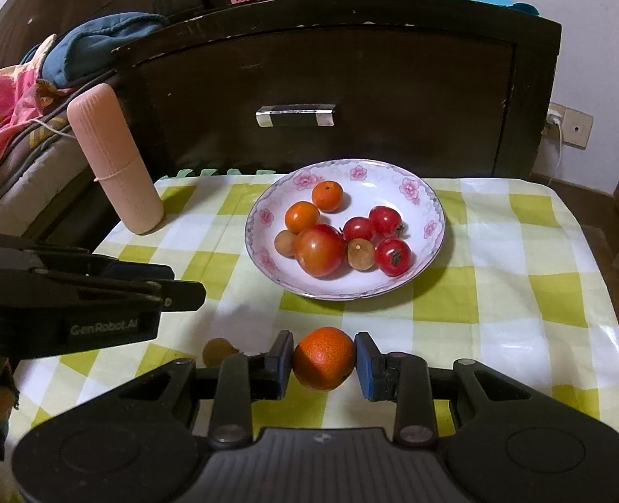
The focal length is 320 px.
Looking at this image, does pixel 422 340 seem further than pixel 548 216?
No

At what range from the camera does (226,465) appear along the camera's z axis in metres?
0.045

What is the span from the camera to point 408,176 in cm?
31.7

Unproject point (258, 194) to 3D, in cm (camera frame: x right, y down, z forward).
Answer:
(-6.3, -7.0, 38.5)

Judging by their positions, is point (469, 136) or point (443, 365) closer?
point (443, 365)

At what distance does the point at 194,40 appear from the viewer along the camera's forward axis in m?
0.302

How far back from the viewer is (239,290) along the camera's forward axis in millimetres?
294

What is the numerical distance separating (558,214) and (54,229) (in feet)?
2.074

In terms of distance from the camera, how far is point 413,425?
0.059 metres

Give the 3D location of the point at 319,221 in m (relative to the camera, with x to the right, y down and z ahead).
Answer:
(0.009, -0.029, 0.308)

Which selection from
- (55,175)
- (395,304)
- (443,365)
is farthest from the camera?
(55,175)

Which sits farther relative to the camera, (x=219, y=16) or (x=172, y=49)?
(x=172, y=49)

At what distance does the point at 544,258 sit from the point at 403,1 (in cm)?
28.1

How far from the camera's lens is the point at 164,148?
443 mm

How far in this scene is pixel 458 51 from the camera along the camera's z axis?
0.786ft

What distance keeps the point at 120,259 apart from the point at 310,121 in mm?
280

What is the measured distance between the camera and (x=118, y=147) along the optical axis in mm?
288

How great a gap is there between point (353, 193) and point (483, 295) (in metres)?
0.177

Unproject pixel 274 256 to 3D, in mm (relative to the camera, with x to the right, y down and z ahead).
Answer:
(-32, 5, 295)

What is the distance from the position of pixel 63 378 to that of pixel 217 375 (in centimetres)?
28.7

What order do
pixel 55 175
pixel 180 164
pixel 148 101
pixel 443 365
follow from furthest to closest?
pixel 180 164 → pixel 148 101 → pixel 55 175 → pixel 443 365

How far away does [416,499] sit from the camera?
0.120 feet

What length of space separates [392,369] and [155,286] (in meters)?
0.119
